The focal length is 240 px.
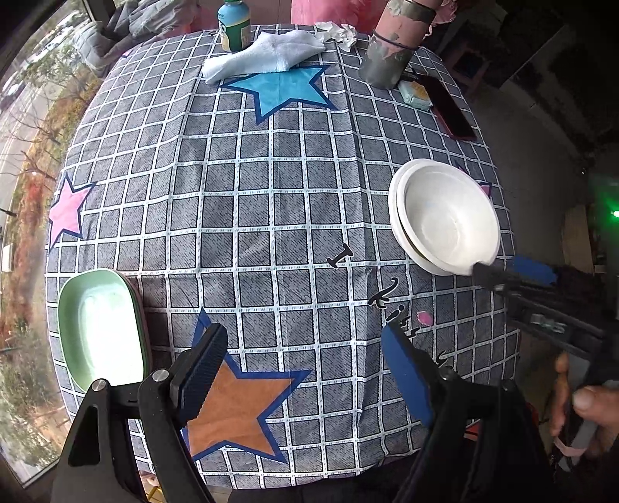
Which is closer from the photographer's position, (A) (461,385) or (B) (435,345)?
(A) (461,385)

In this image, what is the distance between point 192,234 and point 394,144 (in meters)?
0.282

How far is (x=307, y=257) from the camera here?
24.9 cm

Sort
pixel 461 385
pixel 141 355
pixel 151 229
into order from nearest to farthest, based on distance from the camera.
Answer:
pixel 461 385, pixel 141 355, pixel 151 229

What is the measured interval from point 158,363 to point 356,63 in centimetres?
53.7

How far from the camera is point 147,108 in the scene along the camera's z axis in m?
0.245

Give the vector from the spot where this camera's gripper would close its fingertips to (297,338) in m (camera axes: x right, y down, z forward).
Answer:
(-0.007, 0.041, 0.106)

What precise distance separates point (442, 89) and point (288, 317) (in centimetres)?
49.8

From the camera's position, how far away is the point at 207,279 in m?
0.230

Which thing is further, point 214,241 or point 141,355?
point 214,241

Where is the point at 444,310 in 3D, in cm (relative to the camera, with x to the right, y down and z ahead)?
(17.8, 5.9, 26.1)

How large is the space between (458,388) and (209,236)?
0.243 meters

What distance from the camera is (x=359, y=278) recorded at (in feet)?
0.810

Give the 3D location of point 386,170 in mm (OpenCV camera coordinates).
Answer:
(103, -119, 273)

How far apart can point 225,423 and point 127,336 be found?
0.489 feet

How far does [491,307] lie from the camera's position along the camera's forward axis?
0.889ft

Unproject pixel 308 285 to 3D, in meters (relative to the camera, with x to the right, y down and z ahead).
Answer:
(0.004, 0.022, 0.244)

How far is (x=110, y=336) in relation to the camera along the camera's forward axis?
20.5cm

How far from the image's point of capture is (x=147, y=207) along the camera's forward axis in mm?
233

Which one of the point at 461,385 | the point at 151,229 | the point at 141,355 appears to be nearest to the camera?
the point at 461,385

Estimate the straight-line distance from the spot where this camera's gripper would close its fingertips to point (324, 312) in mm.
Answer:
115

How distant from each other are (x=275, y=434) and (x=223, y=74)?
1.582ft

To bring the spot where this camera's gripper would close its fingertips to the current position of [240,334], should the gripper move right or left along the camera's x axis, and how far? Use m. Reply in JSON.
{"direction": "left", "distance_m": 0.065}

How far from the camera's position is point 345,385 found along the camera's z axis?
235 mm

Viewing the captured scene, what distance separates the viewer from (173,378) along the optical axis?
0.071 meters

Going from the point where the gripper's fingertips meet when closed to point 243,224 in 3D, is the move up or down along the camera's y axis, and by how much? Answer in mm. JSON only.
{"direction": "up", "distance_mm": 77}

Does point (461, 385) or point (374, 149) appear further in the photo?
point (374, 149)
